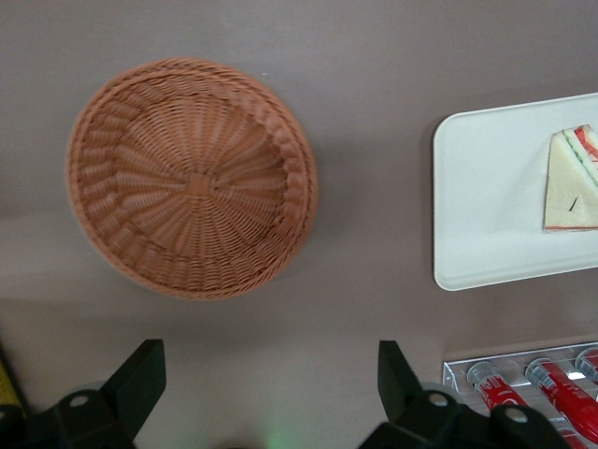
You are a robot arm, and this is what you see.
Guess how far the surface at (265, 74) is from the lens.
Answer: It's about 0.441 meters away.
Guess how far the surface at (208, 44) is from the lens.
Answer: It's about 0.425 meters away.
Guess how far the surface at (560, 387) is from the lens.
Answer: It's about 0.569 meters away.
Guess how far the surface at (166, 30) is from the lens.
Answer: It's about 0.416 meters away.
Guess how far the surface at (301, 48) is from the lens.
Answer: It's about 0.434 meters away.
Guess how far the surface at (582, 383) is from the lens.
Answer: It's about 0.596 meters away.
